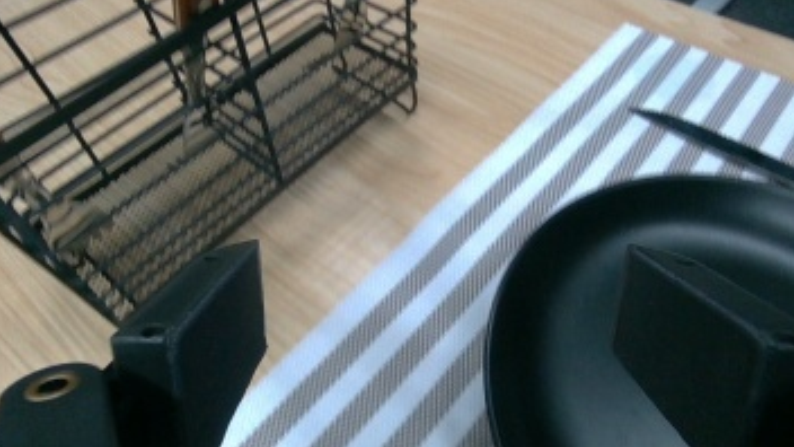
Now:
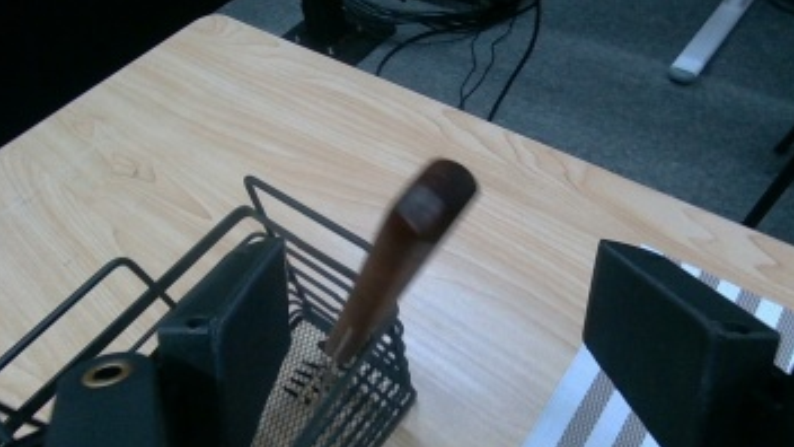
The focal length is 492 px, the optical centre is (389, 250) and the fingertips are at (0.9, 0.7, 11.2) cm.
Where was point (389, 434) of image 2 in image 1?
[370, 117]
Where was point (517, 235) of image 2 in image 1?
[515, 14]
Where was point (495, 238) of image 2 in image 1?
[493, 14]
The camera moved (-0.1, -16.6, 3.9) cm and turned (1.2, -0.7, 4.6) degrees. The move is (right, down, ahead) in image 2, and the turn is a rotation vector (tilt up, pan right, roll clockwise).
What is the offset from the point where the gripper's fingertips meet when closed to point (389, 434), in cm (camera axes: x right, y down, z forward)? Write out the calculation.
In image 1: (370, 117)
Lens distortion: small
Without the rotation = (370, 117) rotated by (-1.2, 0.7, -4.6) degrees = (366, 130)
Shift in y = 130 - 434 = -304 px
Pixels from centre = 130 - 250 = -120 px
Depth = (focal length * move down - pixels from centre * move ahead) / shift = (492 * (-16.6) - (-120) * 3.9) / (-304) = (-8167.2 - (-468)) / (-304) = -7699.2 / (-304) = 25.3 cm
Right of the camera = (x - centre x) * depth / focal length = (389 - 389) * 25.3 / 492 = 0.0 cm
Down from the camera = (y - centre y) * depth / focal length = (434 - 250) * 25.3 / 492 = 9.5 cm
Offset = (right, down, depth) - fingertips = (0.0, 9.5, 25.3) - (0.9, 0.7, 11.2) = (-0.9, 8.8, 14.1) cm
Between the fingers? no
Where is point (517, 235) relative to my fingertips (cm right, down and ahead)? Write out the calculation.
In image 1: (515, 14)
Lens distortion: small
Without the rotation = (515, 14) rotated by (-1.2, 0.7, -4.6) degrees = (501, 16)
Shift in y = 16 - 235 = -219 px
Pixels from centre = 16 - 250 = -234 px
Depth = (focal length * move down - pixels from centre * move ahead) / shift = (492 * (-16.6) - (-234) * 3.9) / (-219) = (-8167.2 - (-912.6)) / (-219) = -7254.6 / (-219) = 33.1 cm
Right of the camera = (x - centre x) * depth / focal length = (517 - 389) * 33.1 / 492 = 8.6 cm
Down from the camera = (y - centre y) * depth / focal length = (235 - 250) * 33.1 / 492 = -1.0 cm
Offset = (right, down, depth) - fingertips = (8.6, -1.0, 33.1) - (0.9, 0.7, 11.2) = (7.7, -1.7, 21.9) cm
Between the fingers? no
